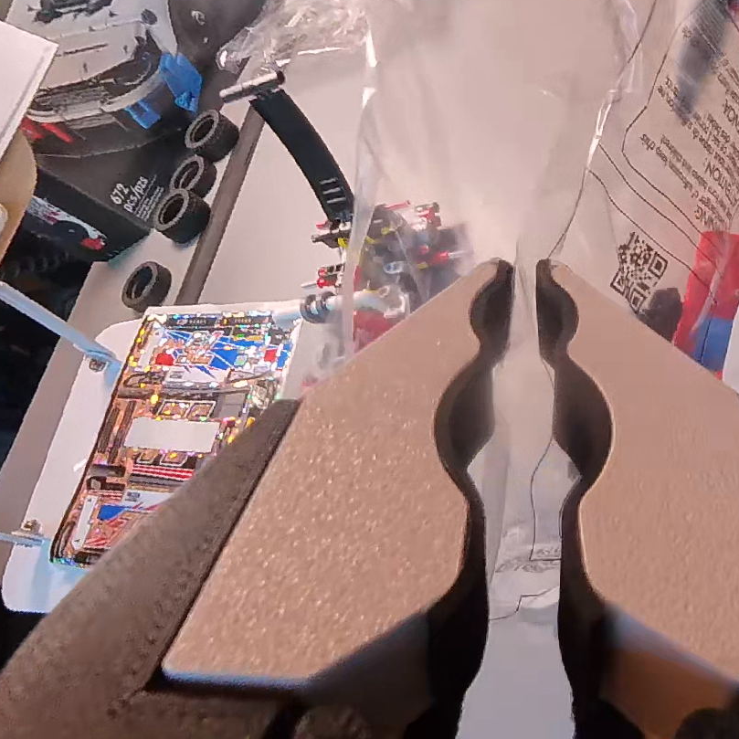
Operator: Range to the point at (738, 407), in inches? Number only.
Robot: 3.4
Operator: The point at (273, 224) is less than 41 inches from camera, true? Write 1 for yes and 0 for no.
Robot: 1
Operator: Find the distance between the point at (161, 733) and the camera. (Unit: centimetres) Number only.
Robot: 6.6
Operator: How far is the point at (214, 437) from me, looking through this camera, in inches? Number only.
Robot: 21.3
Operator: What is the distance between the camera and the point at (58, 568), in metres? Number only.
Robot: 0.582
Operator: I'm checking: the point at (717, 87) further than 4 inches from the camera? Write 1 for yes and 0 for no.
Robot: 1
